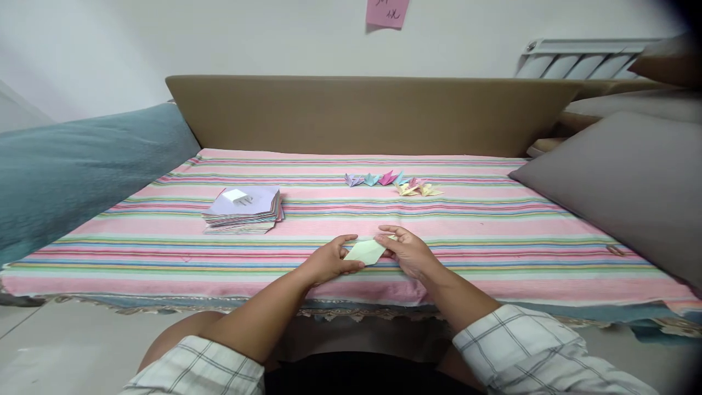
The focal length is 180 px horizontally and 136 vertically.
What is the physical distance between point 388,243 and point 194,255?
39.2 centimetres

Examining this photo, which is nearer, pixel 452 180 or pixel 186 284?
pixel 186 284

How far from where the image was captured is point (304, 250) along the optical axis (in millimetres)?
370

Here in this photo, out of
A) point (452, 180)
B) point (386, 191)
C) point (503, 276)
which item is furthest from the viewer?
point (452, 180)

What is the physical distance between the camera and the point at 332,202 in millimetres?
500

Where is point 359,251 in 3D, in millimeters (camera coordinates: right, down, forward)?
(27, 128, 319)

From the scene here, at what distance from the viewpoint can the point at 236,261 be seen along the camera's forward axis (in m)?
0.347

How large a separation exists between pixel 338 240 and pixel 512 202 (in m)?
0.558

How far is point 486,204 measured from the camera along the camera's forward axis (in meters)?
0.506

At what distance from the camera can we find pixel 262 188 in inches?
17.80

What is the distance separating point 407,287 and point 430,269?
105 millimetres

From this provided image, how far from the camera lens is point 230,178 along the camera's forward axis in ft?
1.984

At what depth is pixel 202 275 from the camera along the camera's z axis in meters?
0.335

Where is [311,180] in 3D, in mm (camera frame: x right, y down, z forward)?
(-109, -80, 592)

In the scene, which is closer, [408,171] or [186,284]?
[186,284]

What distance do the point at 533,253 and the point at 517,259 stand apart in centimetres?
4.8

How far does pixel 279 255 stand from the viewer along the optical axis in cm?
35.6

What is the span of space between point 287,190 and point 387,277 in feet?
1.334

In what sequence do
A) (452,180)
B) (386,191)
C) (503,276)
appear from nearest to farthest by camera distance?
1. (503,276)
2. (386,191)
3. (452,180)

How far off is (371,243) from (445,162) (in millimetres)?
642

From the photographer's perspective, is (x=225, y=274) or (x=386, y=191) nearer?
(x=225, y=274)

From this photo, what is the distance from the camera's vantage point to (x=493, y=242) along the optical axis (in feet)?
1.267

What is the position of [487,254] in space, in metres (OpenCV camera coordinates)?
(0.296, 0.154, 0.362)
